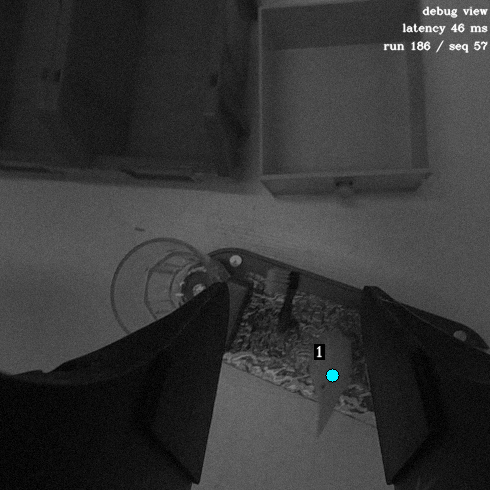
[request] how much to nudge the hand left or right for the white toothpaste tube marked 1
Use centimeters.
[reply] Close to 2.0 cm right.
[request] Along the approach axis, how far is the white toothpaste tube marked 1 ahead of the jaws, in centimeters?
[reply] Roughly 0.6 cm ahead of the tips.
